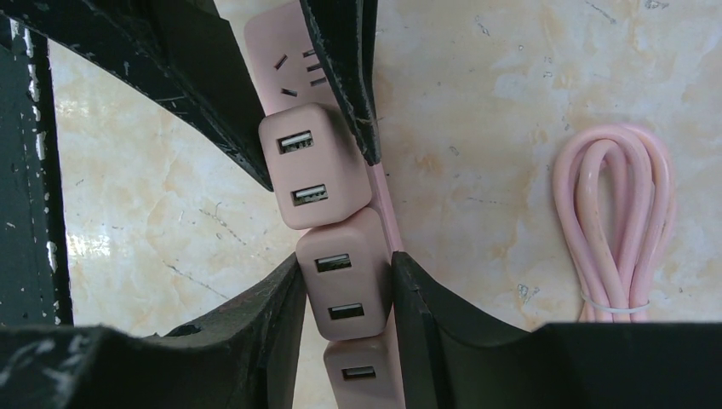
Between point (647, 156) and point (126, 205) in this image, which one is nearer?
point (647, 156)

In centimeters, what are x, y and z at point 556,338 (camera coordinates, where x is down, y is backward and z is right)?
(1.2, -3.4, 1.8)

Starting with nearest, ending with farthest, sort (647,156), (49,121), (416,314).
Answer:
(416,314) → (647,156) → (49,121)

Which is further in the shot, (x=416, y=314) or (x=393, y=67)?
(x=393, y=67)

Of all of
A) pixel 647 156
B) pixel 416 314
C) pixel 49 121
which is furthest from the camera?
pixel 49 121

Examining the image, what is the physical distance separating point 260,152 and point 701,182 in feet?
0.716

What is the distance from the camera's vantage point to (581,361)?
0.105 feet

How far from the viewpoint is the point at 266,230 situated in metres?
0.205

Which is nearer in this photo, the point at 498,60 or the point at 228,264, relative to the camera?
the point at 498,60

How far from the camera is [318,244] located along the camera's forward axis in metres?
0.125

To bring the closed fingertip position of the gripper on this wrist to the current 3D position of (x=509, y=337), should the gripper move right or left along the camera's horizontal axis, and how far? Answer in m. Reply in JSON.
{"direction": "right", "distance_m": 0.030}

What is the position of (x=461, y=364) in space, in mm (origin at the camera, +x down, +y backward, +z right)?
(22, -51, 14)

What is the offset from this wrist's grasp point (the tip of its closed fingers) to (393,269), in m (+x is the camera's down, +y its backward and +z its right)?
(0.002, 0.019, 0.015)

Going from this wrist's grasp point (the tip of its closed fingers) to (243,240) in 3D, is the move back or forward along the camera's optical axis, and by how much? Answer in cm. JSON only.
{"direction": "forward", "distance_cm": 5.8}

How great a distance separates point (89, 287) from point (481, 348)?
0.251 meters

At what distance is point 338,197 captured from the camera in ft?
0.397

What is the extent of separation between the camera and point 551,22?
0.179 metres

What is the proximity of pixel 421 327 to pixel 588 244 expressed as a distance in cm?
15.5

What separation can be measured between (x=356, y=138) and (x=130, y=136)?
15.0cm

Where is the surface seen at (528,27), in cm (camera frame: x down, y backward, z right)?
(-8.8, -18.0, 8.2)

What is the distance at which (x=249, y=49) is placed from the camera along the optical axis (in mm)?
166

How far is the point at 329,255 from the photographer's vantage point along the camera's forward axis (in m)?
0.125

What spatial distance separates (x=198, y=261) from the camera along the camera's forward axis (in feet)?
0.692

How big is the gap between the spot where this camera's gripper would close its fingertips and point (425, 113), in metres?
0.088

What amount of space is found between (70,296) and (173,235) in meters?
0.079

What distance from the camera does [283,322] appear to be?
0.312ft
